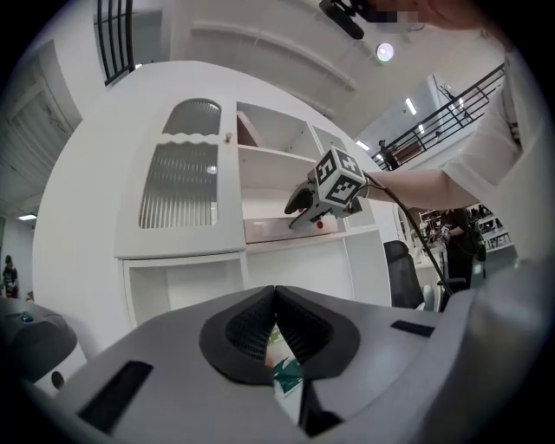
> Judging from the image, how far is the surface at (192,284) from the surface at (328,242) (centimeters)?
68.9 cm
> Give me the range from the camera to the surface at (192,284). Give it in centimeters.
39.3 cm
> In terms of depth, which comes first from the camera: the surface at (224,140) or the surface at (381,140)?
The surface at (224,140)
